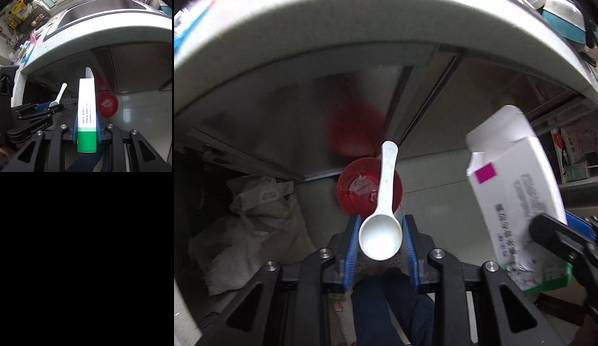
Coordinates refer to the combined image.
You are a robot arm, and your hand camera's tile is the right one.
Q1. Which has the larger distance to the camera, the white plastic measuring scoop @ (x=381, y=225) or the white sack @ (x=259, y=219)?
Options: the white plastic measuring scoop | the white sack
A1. the white sack

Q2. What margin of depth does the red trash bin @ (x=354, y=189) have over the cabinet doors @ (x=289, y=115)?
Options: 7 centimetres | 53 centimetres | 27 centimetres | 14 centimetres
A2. 53 centimetres

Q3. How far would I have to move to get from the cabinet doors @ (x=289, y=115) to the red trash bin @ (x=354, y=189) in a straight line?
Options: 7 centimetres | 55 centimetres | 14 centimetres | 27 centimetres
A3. 55 centimetres

